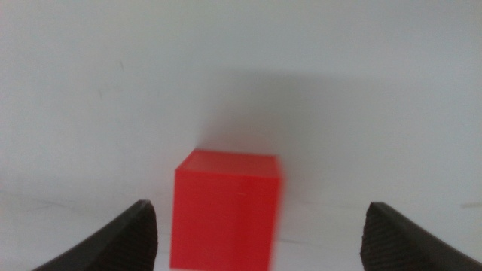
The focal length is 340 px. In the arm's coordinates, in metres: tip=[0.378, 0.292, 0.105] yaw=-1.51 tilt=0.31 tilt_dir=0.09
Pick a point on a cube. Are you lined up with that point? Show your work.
Cube: at (225, 218)
Spot straight below the gripper: (254, 203)
Gap right in the picture ≈ -0.012 m
Gap up in the picture ≈ -0.006 m
Picture right, in the arm's axes = (cos(yaw), sin(yaw)) = (cos(-1.51), sin(-1.51)) = (0.061, -0.998)
Picture up, in the arm's axes = (-sin(yaw), cos(yaw)) = (0.998, 0.061)
Move = gap right × picture right + gap up × picture up = -0.012 × (0.061, -0.998) + (-0.006) × (0.998, 0.061) = (-0.007, 0.012) m
New position = tip + move = (0.378, 0.292) + (-0.007, 0.012) = (0.371, 0.304) m
Length of the move = √((-0.007)² + 0.012²) = 0.014 m
Lined up (within 0.02 m)? 0.014 < 0.02, so yes
